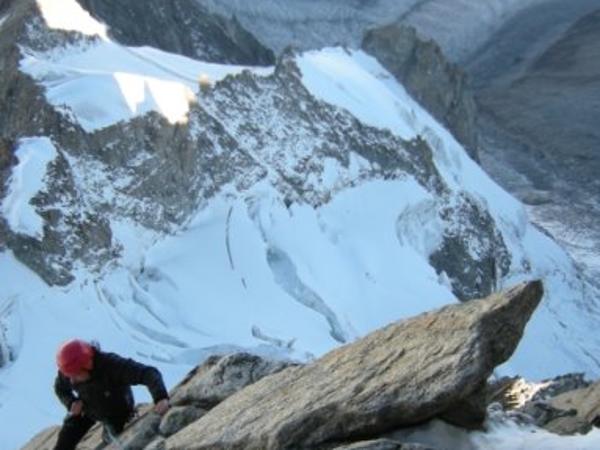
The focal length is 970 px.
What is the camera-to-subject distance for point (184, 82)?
2357cm

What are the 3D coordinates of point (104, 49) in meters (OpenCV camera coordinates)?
(-4.65, -4.15, 23.30)

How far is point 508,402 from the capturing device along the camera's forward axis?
1108cm

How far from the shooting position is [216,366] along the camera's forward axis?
28.8 feet

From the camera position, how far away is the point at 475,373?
251 inches

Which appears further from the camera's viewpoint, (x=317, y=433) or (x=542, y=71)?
(x=542, y=71)

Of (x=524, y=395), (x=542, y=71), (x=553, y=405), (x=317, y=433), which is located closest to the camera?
(x=317, y=433)

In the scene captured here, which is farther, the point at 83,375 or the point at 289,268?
the point at 289,268

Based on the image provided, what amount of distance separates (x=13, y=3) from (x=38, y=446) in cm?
1889

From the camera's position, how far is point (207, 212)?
2095cm

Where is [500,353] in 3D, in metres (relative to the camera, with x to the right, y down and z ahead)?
(1.37, 0.88, 6.64)

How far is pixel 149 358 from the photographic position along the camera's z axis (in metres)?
17.5

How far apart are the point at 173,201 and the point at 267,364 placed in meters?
12.2

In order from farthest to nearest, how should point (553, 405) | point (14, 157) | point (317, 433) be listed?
point (14, 157) → point (553, 405) → point (317, 433)

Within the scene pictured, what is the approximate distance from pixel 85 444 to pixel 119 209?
1181cm

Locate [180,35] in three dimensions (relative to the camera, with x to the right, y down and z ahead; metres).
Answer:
(-5.16, -8.19, 42.62)

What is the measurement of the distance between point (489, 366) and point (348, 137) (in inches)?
800

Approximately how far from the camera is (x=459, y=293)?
25734 mm

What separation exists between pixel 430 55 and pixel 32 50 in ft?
99.3

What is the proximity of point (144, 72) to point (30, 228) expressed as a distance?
6649 mm

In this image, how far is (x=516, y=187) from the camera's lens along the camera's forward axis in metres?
54.1

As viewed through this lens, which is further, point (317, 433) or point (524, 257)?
point (524, 257)

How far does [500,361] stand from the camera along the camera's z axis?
6637 millimetres
